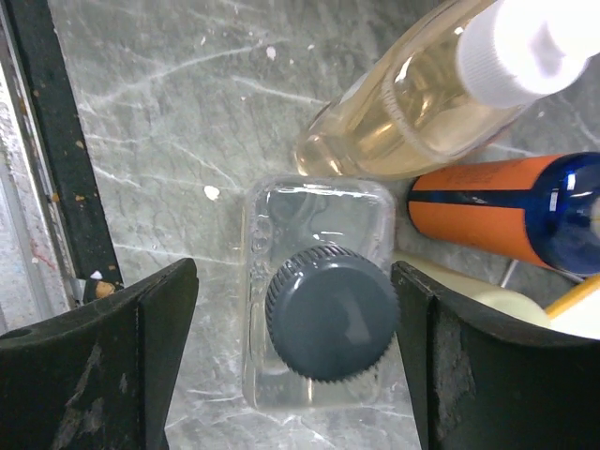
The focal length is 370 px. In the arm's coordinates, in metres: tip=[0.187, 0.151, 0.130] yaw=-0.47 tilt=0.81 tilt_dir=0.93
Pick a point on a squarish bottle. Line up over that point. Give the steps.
Squarish bottle: at (319, 230)
Going straight down, the gripper lands at: (299, 263)
Offset right in the picture ≈ 0.001 m
Offset up in the picture ≈ 0.017 m
Picture right, in the arm's axes = (cos(yaw), sin(yaw)) = (cos(-0.47), sin(-0.47)) = (0.892, -0.453)
Picture up, in the arm's axes = (-sin(yaw), cos(yaw)) = (0.453, 0.892)
Move = offset right × picture right + offset up × picture up = 0.001 × (0.892, -0.453) + 0.017 × (0.453, 0.892) = (0.009, 0.015) m
Target = tip + move = (0.187, 0.151) + (0.009, 0.015) = (0.196, 0.166) m
Length of the move = √(0.009² + 0.015²) = 0.017 m
Lined up before moving (within 0.02 m)? 0.017 < 0.02, so yes
